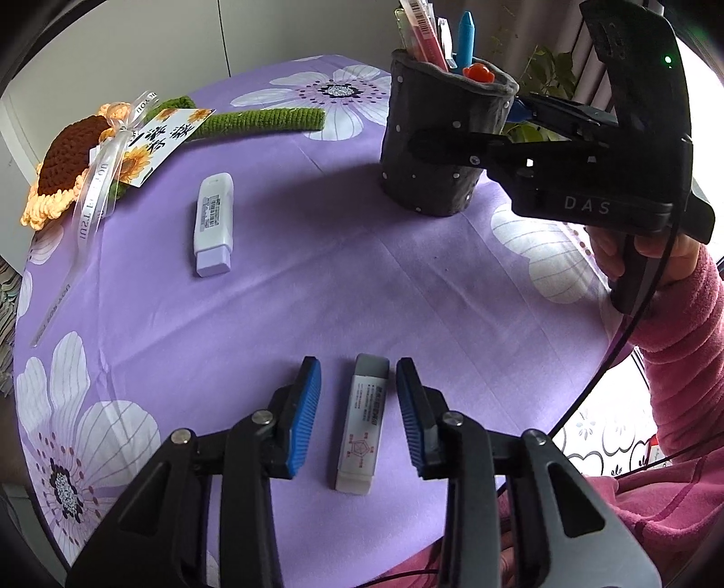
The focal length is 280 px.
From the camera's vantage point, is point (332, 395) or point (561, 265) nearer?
point (332, 395)

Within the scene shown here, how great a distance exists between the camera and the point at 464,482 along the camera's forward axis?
50 mm

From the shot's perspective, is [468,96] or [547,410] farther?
[547,410]

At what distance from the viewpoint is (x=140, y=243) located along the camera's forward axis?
0.510 ft

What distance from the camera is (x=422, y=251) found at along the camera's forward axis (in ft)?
0.531

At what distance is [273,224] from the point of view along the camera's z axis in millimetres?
166

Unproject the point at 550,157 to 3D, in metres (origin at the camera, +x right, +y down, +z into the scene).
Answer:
(0.077, -0.057, 0.084)

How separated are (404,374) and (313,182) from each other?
0.147m

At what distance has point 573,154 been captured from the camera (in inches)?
3.13

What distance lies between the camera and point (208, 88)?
0.964ft

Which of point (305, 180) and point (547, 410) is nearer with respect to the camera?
point (547, 410)

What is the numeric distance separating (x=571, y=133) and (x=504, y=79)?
0.055 m

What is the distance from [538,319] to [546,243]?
6.9 cm

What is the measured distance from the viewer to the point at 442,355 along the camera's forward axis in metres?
0.134

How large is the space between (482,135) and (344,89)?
0.854ft

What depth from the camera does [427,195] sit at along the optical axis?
0.161 metres

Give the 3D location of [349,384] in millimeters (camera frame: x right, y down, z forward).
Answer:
(-6, 41, 125)

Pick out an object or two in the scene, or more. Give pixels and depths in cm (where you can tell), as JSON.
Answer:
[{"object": "dark grey pen pot", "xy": [424, 101], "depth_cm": 10.8}, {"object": "crocheted sunflower", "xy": [68, 163]}, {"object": "white correction tape", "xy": [213, 224], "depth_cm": 14.5}, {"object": "white eraser", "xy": [362, 423], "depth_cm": 10.8}, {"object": "purple flowered cloth", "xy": [317, 281], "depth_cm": 14.9}]
